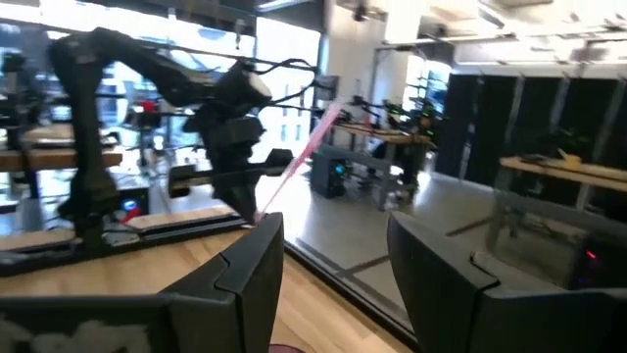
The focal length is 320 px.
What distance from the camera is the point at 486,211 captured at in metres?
3.911

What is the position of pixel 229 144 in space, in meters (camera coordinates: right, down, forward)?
(-0.111, -0.039, 0.432)

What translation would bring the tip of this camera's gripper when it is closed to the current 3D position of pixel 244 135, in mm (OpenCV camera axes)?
(-100, -69, 315)

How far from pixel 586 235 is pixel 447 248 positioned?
2.861 metres

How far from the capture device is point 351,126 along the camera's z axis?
3852 mm

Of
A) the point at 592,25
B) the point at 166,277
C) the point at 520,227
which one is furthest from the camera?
the point at 592,25

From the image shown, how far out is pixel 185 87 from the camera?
1.549 ft

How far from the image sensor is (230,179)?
43.3 cm

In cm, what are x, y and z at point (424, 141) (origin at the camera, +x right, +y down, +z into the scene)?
(127.6, -36.1, 360.2)

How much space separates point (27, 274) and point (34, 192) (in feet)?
7.107

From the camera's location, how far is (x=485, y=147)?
4.630m

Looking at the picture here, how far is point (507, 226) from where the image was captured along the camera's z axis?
286.7cm

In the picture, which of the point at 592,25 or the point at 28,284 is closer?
the point at 28,284

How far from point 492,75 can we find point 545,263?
2.844 metres

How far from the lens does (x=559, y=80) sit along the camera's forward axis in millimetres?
3937

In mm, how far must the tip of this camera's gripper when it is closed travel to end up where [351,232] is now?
2847

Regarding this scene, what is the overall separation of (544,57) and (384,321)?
5096mm

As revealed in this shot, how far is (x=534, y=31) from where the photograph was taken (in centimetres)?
429.2

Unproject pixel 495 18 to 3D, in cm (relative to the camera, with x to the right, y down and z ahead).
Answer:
(262.6, -222.4, 451.8)

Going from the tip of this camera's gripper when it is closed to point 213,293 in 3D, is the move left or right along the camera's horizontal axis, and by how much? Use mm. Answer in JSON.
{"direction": "left", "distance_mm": 28}

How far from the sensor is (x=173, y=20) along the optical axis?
4.198 meters

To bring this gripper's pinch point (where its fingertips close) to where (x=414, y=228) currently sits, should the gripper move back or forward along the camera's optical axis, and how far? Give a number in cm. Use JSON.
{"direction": "back", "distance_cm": 1.9}

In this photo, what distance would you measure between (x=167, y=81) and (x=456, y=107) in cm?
514.4

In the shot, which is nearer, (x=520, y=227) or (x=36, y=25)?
(x=520, y=227)

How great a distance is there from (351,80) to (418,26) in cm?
167.8

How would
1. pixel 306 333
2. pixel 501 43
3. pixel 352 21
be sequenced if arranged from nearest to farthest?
1. pixel 306 333
2. pixel 501 43
3. pixel 352 21

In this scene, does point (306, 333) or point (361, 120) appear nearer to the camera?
point (306, 333)
